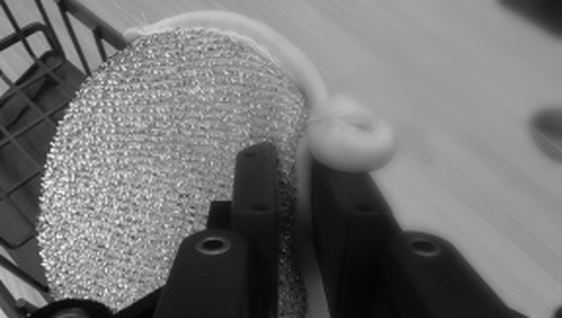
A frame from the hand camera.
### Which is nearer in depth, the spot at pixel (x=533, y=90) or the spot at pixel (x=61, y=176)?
the spot at pixel (x=61, y=176)

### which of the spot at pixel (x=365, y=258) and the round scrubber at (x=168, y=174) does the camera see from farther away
the round scrubber at (x=168, y=174)

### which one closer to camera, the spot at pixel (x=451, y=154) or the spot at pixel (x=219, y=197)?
the spot at pixel (x=219, y=197)

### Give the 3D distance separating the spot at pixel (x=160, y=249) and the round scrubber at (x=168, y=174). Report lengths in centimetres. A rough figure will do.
2cm

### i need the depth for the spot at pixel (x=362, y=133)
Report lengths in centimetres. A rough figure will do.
9cm

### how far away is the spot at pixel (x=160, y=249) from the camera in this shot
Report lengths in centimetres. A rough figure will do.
10cm

